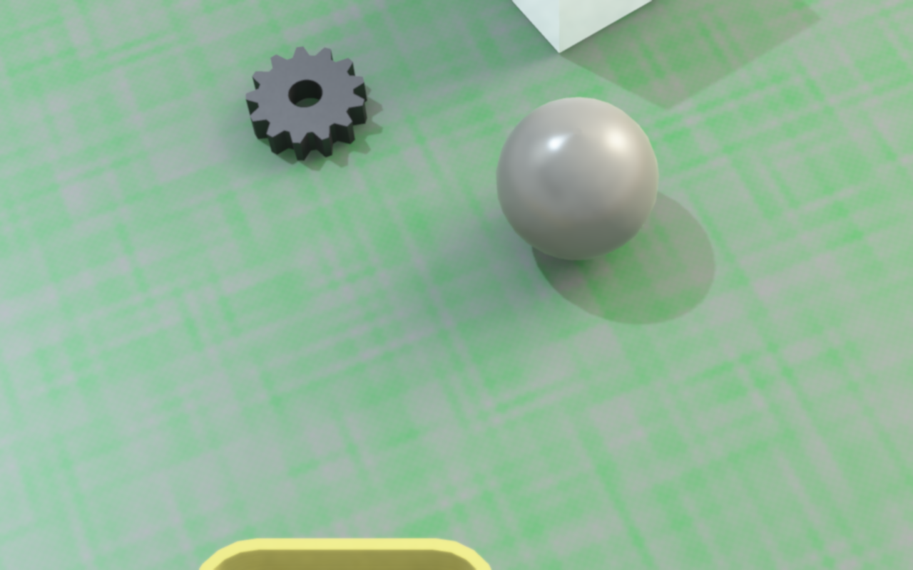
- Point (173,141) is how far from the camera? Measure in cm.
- 50.4 cm.
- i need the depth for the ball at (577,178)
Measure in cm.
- 44.3 cm.
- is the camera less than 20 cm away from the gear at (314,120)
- No.
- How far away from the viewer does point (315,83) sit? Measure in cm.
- 50.2 cm.
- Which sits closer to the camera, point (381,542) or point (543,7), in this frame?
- Point (381,542).
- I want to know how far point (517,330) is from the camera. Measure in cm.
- 46.6 cm.
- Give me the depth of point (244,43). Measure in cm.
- 52.1 cm.
